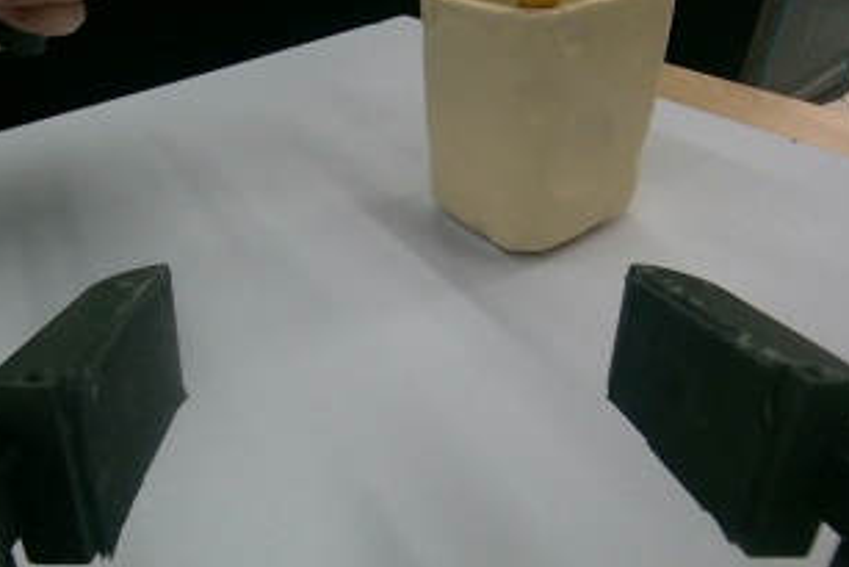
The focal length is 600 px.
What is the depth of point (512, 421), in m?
0.217
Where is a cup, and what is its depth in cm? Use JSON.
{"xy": [540, 109], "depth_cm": 23.3}
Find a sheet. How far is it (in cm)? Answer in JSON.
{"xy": [358, 449], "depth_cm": 21.5}
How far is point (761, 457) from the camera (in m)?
0.073
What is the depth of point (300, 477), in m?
0.209
